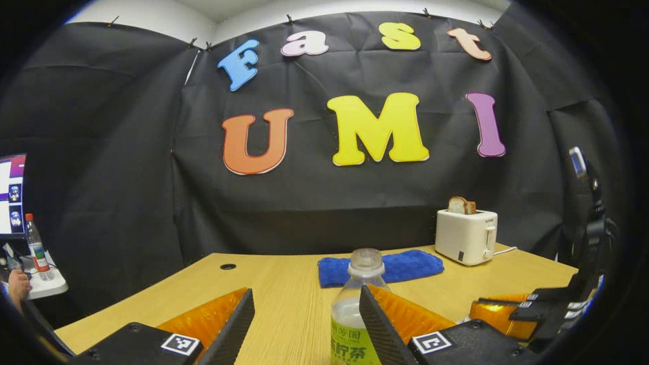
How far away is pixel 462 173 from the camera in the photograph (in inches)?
24.22

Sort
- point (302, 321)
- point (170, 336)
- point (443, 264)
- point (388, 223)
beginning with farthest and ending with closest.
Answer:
point (388, 223), point (443, 264), point (302, 321), point (170, 336)

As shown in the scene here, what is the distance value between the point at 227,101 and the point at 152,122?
33.3 cm

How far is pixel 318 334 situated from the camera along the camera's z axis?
0.243 metres

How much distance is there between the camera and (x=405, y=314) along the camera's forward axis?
94 millimetres

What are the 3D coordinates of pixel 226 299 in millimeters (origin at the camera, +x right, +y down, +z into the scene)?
(-62, 86, 109)

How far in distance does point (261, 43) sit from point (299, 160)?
730mm

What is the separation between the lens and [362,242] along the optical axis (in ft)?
2.128

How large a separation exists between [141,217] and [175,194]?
0.579 feet

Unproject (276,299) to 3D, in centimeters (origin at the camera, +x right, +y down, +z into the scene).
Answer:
(-9.2, 26.1, 35.6)

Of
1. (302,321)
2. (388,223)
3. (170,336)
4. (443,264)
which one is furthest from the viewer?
(388,223)

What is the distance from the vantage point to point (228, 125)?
29.00 inches

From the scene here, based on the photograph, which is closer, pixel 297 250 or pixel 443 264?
pixel 443 264

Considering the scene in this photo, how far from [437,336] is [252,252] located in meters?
0.712

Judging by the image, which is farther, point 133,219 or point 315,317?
point 133,219

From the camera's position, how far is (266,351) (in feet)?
0.640

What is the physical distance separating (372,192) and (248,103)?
0.591m

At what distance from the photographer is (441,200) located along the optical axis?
623 mm

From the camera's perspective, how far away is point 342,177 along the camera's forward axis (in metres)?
0.655

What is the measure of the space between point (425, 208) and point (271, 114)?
0.640 m

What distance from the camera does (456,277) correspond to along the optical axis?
0.389 m

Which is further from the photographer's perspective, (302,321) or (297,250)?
(297,250)

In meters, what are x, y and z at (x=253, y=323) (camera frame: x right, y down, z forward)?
(-0.111, 0.260, 0.265)
